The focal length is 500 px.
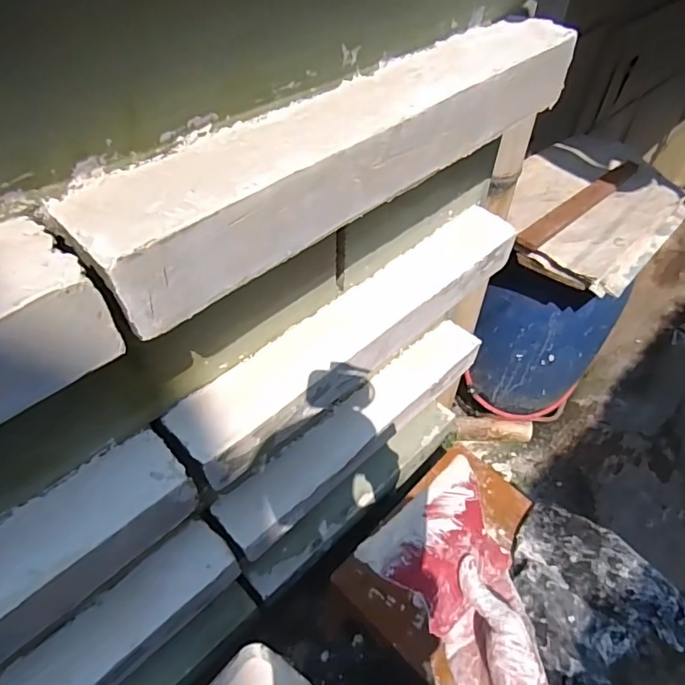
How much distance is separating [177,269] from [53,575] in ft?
1.056

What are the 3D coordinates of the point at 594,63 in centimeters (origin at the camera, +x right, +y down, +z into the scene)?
(81.6, -89.9, 161.5)

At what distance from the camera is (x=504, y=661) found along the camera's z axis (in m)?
0.365

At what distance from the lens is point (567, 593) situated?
97.5cm

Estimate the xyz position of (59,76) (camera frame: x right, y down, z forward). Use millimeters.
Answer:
(-179, -169, 335)

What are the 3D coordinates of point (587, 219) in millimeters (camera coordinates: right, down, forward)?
(596, -298, 1201)

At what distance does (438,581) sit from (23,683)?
0.583 metres

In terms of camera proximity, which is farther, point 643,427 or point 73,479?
point 643,427

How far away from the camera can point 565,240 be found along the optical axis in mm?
1145

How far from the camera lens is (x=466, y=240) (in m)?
0.782

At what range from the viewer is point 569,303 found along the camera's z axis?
1.276 metres

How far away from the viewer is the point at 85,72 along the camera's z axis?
1.129 ft

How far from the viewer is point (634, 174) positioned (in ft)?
4.445

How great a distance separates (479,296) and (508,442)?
0.777m

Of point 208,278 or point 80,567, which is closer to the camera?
point 208,278

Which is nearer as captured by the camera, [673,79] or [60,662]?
[60,662]

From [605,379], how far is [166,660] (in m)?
1.845

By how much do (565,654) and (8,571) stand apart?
0.920 meters

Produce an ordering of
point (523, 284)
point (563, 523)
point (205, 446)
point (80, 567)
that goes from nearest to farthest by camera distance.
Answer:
point (80, 567) → point (205, 446) → point (563, 523) → point (523, 284)

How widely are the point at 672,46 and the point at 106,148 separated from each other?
2283 millimetres

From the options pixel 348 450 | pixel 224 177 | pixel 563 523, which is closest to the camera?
pixel 224 177

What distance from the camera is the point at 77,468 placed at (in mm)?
537

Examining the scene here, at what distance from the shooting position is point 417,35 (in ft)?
1.741
